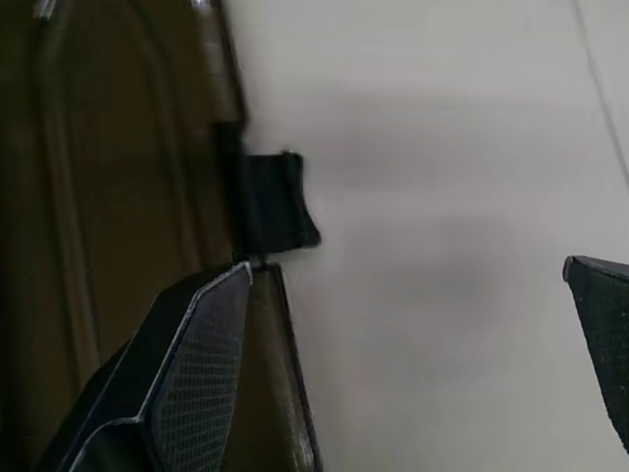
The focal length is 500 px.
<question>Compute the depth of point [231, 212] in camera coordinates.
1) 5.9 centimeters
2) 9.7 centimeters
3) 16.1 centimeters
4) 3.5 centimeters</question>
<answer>3)</answer>
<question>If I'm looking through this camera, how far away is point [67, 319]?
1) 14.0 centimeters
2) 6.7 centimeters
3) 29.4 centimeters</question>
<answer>1)</answer>
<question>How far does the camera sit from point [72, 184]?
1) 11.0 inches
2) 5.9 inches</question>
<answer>2)</answer>
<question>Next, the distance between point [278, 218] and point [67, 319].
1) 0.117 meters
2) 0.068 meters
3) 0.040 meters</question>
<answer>2)</answer>
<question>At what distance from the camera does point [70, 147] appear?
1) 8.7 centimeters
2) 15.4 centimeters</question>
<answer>2)</answer>
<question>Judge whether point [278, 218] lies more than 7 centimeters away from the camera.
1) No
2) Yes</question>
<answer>2)</answer>
